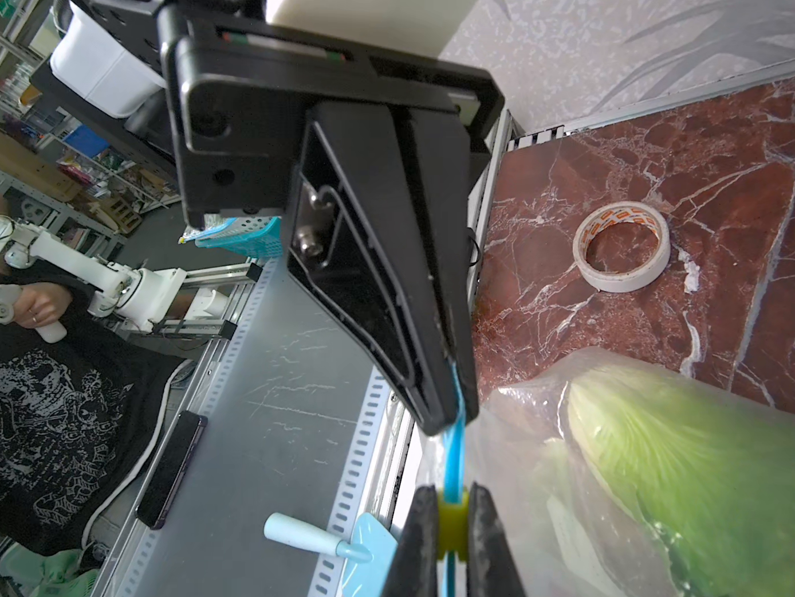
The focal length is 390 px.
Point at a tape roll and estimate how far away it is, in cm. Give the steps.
Position in the image: (627, 212)
Endpoints: (621, 202), (621, 292)
Span in pixels = 292 - 202 = 90 px
True span ≈ 9.6 cm
Distance = focal length * true span / span in pixels = 390 * 9.6 / 90 = 41.6 cm
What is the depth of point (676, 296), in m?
0.37
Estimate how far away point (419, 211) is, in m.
0.11
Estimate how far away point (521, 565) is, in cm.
27.2
